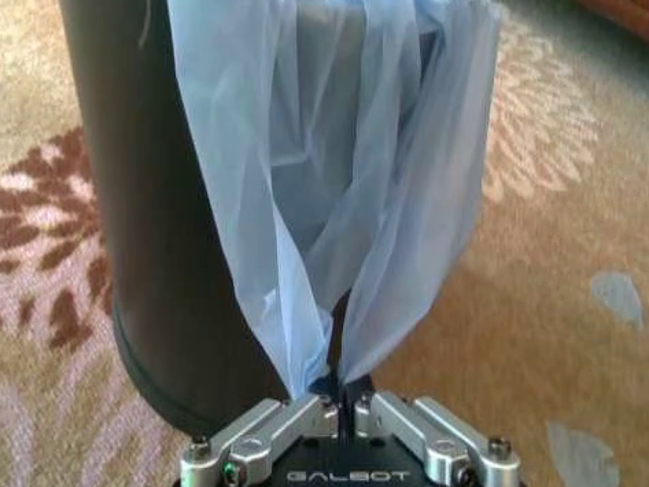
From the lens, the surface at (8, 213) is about 15.3 inches away.
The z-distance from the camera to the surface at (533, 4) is 33.3 inches.
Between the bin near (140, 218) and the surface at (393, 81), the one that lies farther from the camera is the bin near (140, 218).
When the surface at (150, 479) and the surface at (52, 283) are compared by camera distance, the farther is the surface at (52, 283).
